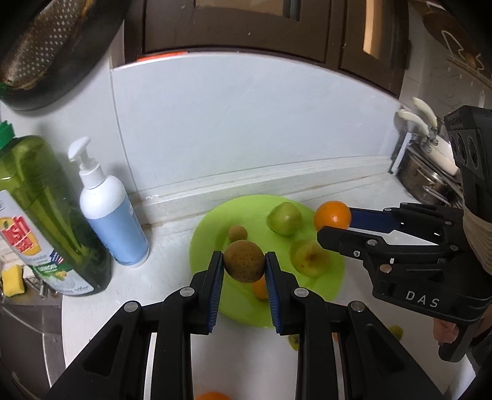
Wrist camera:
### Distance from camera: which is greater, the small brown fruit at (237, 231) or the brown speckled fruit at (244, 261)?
small brown fruit

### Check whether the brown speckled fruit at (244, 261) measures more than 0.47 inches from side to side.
Yep

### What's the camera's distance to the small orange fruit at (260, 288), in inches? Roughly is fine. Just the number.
8

